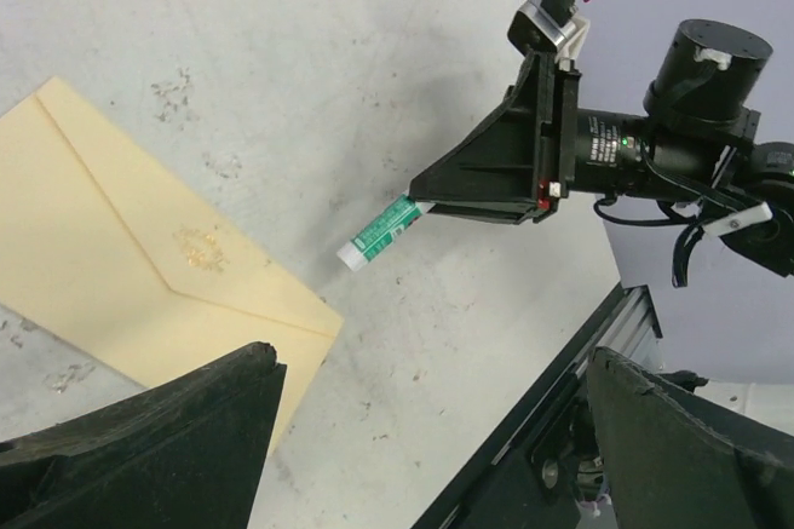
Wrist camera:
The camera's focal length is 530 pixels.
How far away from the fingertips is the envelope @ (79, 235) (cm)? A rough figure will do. Approx. 23 centimetres
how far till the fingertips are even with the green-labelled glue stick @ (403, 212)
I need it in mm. Approx. 182 millimetres
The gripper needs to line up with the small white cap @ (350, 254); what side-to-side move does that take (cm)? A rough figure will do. 6 centimetres to the left
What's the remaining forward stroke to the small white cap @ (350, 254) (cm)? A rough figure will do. Approx. 15 centimetres
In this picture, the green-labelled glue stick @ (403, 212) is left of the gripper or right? Left
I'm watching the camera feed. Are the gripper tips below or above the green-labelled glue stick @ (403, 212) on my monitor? Below
